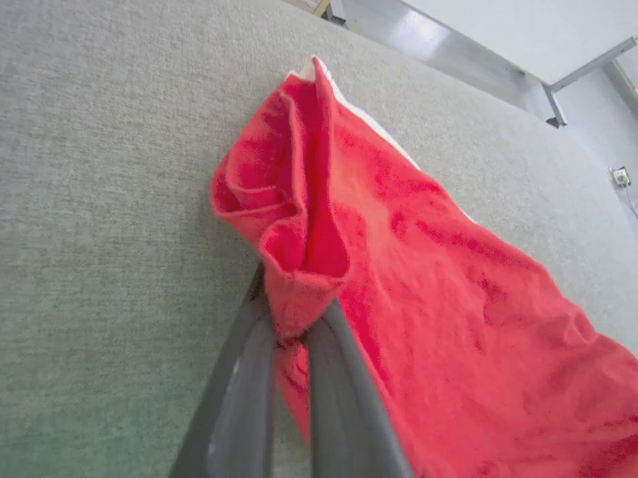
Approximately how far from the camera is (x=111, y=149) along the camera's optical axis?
0.378 feet

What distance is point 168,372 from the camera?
0.351 feet

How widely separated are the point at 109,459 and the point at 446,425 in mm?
148

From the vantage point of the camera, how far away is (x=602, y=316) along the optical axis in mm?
321

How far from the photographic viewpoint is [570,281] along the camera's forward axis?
0.30 m

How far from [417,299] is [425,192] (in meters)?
0.06

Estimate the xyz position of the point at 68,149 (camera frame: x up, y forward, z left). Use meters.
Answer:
(0.033, 0.107, 0.092)

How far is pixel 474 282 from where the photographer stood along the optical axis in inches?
7.94

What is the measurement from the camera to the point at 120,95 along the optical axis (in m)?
0.12

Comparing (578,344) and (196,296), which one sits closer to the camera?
(196,296)

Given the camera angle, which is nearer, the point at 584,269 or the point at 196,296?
the point at 196,296

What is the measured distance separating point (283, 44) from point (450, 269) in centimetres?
16.6

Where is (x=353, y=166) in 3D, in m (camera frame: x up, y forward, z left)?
(0.039, 0.178, -0.018)

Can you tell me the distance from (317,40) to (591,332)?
261 mm

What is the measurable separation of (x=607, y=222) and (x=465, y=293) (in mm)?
360

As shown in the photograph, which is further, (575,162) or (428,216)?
(575,162)

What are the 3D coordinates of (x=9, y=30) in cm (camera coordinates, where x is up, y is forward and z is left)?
(8.3, 10.6, 12.1)

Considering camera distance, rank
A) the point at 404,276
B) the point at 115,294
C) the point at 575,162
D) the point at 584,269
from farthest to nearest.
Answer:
the point at 575,162
the point at 584,269
the point at 404,276
the point at 115,294

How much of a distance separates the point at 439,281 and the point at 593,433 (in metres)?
0.13

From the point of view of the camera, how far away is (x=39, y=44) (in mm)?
111

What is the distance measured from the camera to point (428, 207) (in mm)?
197

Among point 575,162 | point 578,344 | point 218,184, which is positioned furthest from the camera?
point 575,162

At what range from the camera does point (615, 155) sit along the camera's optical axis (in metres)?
1.92
